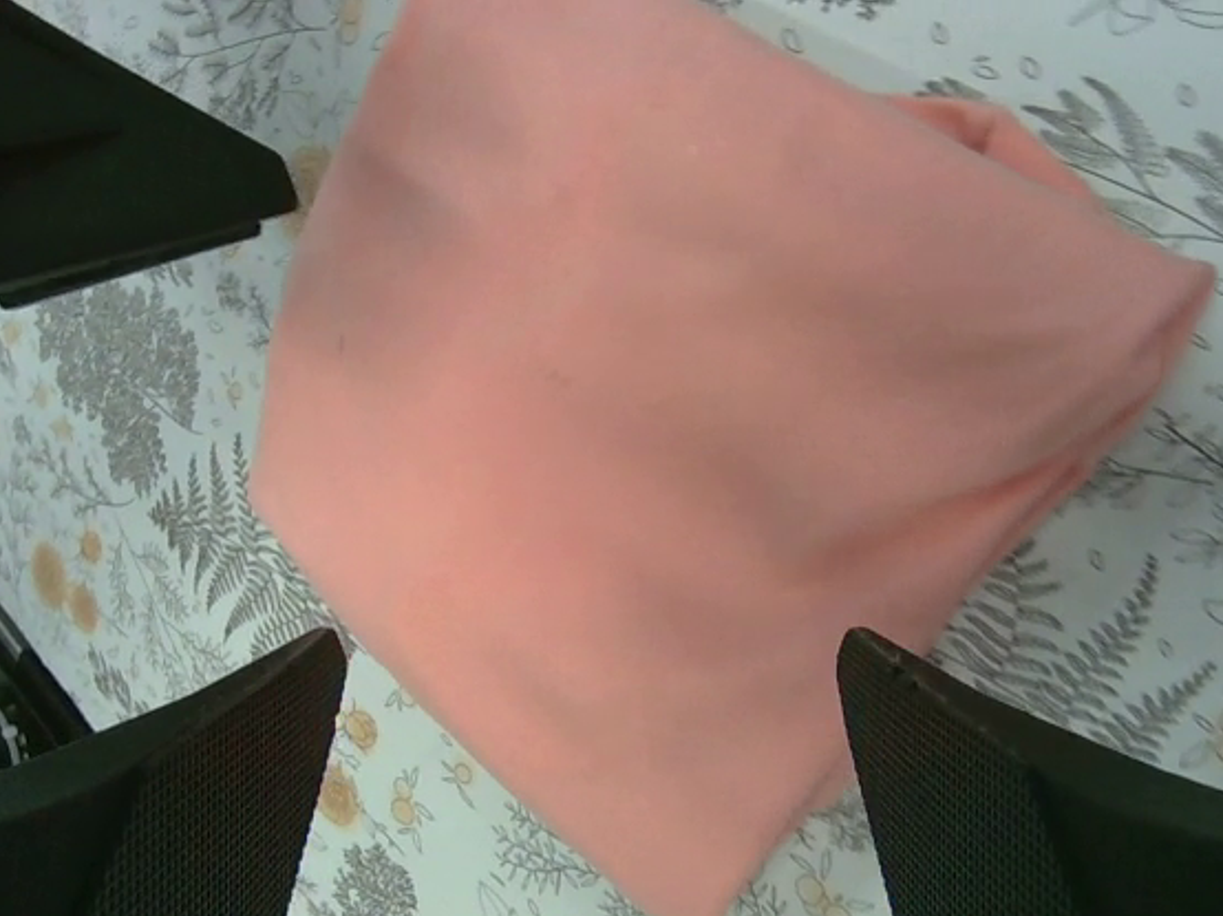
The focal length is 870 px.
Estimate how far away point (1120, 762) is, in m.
0.09
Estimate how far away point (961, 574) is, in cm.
20.6
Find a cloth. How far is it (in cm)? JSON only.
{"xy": [692, 354], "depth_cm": 22.6}
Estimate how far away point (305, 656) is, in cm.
12.9
